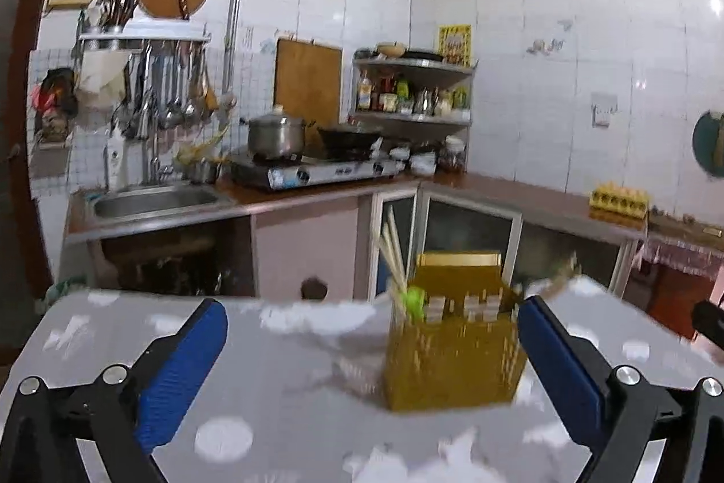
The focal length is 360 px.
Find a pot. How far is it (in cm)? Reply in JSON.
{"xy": [276, 136], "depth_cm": 134.4}
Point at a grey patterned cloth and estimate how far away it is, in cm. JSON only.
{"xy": [285, 412], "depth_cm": 32.9}
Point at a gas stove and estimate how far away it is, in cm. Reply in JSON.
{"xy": [314, 169], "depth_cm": 136.0}
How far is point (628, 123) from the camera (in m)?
1.451
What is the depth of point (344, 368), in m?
0.416
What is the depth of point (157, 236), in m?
0.966
